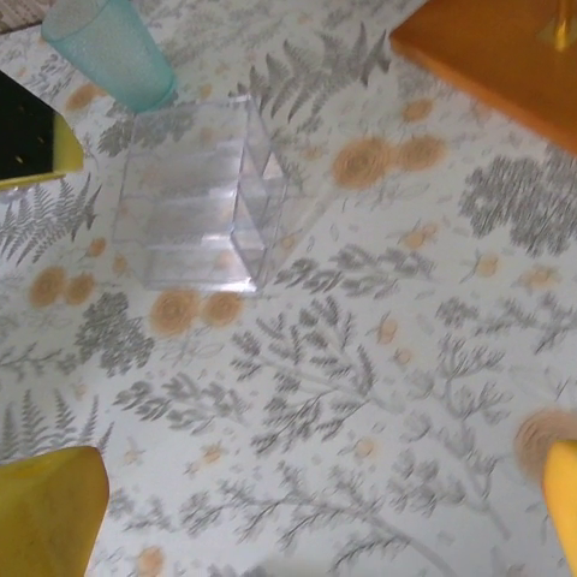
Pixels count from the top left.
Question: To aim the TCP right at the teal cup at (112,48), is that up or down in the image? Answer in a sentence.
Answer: Shift up.

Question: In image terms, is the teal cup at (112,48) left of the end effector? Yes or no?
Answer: Yes.

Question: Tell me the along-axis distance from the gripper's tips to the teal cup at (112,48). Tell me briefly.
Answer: Approx. 368 millimetres.

